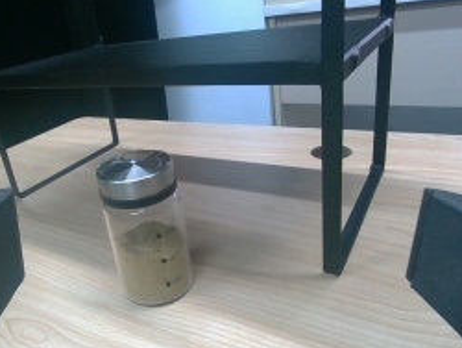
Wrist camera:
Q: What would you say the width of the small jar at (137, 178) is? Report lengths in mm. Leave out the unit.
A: 71
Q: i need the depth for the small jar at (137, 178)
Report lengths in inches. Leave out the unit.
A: 13.7
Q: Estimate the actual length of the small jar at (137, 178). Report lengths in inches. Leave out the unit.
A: 5.8
